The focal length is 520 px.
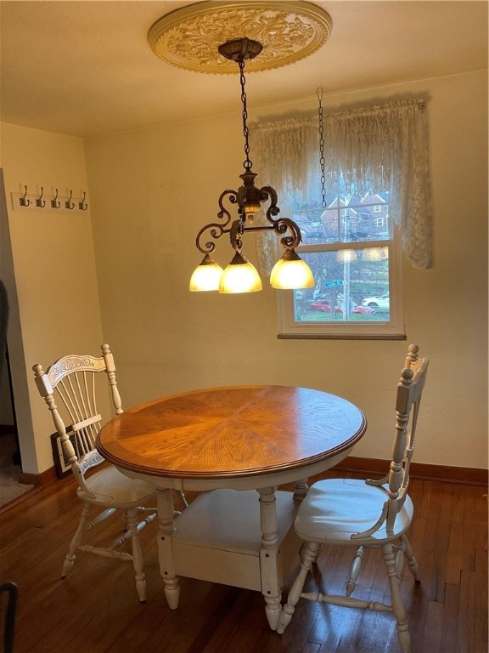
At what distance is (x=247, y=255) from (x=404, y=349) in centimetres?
118

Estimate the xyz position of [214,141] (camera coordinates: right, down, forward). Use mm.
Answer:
(-199, -1220, 3453)

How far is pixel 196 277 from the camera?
2145mm

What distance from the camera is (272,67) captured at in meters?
2.35

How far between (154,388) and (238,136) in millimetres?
1898

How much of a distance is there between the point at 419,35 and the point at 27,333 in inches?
109

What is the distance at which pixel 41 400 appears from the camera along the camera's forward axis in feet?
11.4

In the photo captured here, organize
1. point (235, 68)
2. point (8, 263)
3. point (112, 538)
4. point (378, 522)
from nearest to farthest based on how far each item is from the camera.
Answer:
point (378, 522) < point (235, 68) < point (112, 538) < point (8, 263)

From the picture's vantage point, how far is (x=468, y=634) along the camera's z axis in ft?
6.44

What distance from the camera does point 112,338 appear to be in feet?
13.2

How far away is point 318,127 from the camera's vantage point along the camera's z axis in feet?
10.3

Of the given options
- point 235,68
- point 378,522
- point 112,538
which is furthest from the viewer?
point 112,538

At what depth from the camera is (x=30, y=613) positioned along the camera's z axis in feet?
7.29

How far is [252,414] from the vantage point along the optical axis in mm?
2330

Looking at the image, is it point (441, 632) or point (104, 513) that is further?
point (104, 513)

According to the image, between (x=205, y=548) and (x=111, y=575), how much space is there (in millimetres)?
652

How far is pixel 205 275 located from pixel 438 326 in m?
1.64

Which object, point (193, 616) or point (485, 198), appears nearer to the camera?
point (193, 616)

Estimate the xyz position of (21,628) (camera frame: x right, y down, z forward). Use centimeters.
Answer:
(-91, 123, 214)

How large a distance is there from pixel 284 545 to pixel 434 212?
6.59ft

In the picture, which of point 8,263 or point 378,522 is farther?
point 8,263

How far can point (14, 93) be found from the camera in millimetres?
2676

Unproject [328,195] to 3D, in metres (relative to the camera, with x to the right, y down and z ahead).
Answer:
(0.52, -0.80, 3.22)
